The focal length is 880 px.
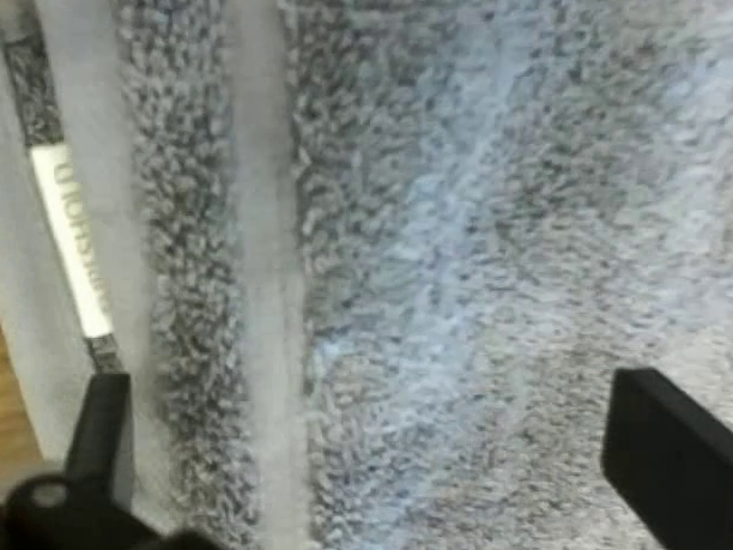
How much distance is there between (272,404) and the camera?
18.0 cm

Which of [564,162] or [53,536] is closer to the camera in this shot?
[53,536]

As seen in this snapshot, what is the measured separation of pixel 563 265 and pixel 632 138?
0.091 ft

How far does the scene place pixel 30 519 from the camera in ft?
0.339

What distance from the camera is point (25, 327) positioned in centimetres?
16.1

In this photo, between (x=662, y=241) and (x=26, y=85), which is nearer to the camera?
(x=26, y=85)

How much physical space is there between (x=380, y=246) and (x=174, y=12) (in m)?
0.059

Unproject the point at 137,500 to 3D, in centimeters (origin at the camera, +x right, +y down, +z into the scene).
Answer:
(-4.9, 4.8, 18.2)

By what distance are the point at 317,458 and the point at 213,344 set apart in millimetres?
38

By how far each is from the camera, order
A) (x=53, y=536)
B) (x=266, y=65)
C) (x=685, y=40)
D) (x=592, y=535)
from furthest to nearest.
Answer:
(x=592, y=535) → (x=685, y=40) → (x=266, y=65) → (x=53, y=536)

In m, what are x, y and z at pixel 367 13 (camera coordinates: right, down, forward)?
(0.000, -0.045, 0.155)

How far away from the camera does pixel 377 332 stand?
18.2 cm

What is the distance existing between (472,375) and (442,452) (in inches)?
0.80

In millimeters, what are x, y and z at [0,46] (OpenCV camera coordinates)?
(-60, -38, 139)

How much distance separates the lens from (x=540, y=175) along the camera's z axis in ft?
0.585

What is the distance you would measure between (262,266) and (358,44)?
44 mm

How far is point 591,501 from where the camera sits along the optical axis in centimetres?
21.8

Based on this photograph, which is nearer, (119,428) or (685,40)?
(119,428)

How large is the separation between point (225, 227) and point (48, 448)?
0.061 metres

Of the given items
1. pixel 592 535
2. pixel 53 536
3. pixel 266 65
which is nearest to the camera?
pixel 53 536

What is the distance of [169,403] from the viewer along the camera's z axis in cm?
17.5

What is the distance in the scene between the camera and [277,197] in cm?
16.3

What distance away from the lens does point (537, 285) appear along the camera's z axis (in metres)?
0.188
